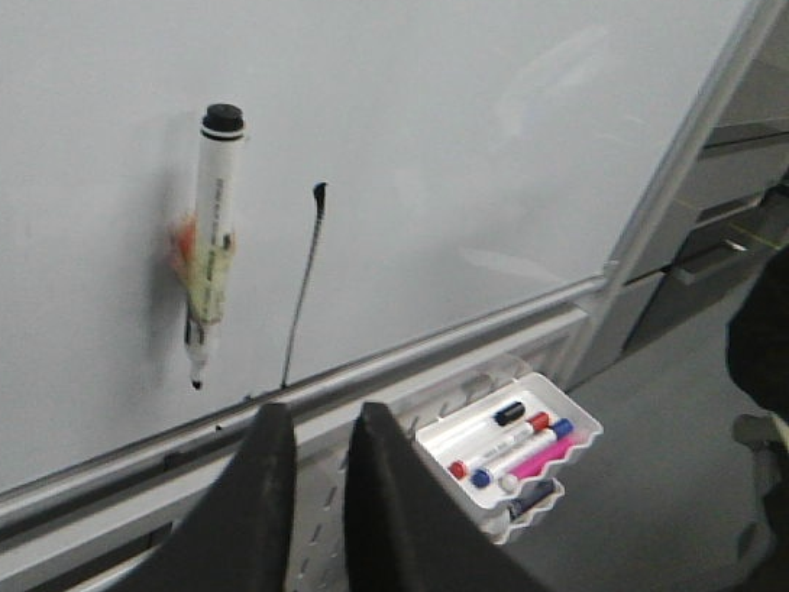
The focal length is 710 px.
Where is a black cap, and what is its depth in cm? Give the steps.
Pixel: (225, 119)
Opposite edges: (204, 117), (242, 117)
Size in the image = 242 - 204 = 38 px
True size ~ 1.3 cm
Distance = focal length * true size / size in the image = 710 * 1.3 / 38 = 24.3 cm
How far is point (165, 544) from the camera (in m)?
0.073
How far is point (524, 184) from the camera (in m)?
0.472
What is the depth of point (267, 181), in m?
0.308
